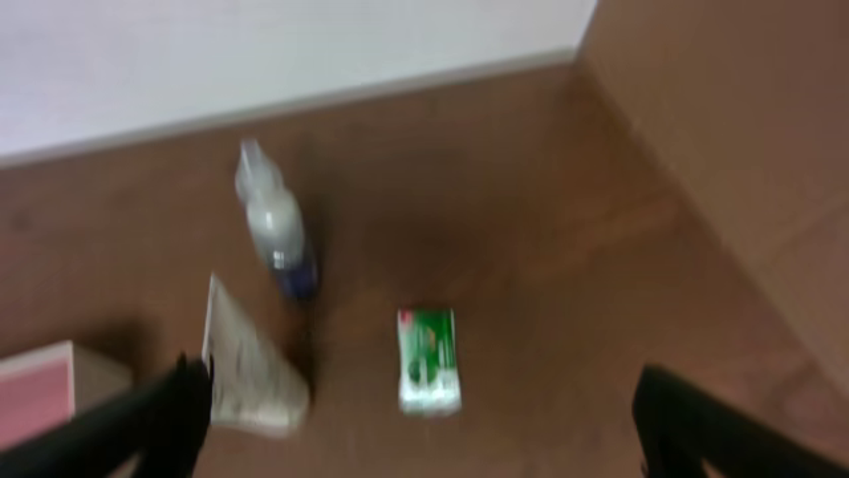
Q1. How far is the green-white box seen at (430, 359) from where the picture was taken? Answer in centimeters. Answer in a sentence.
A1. The camera is separated from the green-white box seen at (430, 359) by 40.7 centimeters.

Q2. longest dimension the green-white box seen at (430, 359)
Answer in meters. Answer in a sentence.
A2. The longest measurement of the green-white box seen at (430, 359) is around 0.099 meters.

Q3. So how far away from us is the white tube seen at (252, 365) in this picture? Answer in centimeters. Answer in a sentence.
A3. In camera coordinates, the white tube seen at (252, 365) has a depth of 27.4 centimeters.

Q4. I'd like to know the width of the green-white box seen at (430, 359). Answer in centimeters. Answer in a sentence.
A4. The green-white box seen at (430, 359) is approximately 5.3 centimeters in width.

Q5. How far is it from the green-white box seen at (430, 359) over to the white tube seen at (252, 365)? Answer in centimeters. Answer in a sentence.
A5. The straight-line distance between the green-white box seen at (430, 359) and the white tube seen at (252, 365) is 18.0 centimeters.

